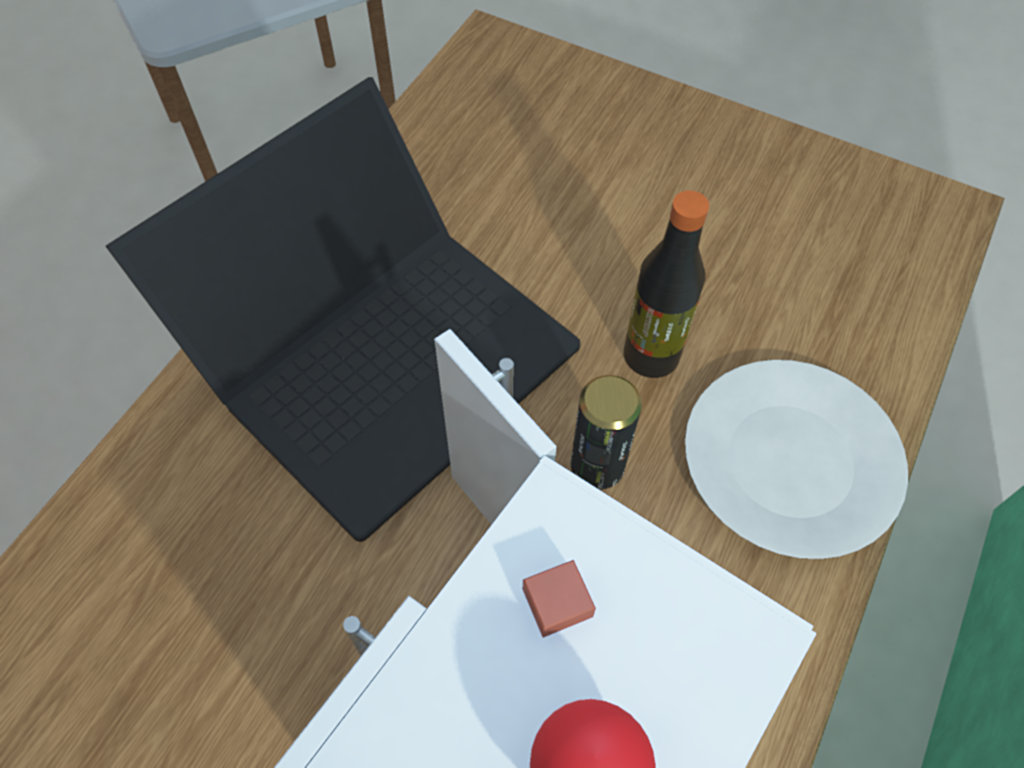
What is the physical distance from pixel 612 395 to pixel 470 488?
0.17 meters

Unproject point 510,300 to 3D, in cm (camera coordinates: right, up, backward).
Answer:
(-0.2, 9.0, -95.2)

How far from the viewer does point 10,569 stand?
810 millimetres

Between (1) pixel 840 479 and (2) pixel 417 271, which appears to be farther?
(2) pixel 417 271

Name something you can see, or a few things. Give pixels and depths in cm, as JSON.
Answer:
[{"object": "block", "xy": [558, 598], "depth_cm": 52.7}, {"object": "bottle", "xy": [668, 291], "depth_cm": 79.4}]

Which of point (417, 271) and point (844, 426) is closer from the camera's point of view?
point (844, 426)

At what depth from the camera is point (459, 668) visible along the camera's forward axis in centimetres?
52.7

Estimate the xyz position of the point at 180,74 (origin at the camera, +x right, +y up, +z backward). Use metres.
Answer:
(-0.783, 0.731, -2.091)

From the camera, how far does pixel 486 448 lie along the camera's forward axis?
0.70 meters

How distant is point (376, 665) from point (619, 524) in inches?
6.89

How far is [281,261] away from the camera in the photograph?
34.77 inches

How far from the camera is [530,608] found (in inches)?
21.38

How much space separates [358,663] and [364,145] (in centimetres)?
56.2

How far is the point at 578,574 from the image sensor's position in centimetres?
53.4

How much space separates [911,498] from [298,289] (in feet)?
3.81

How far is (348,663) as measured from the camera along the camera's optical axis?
2.523 ft

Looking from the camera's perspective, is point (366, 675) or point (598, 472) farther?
point (598, 472)

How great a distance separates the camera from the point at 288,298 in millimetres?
898
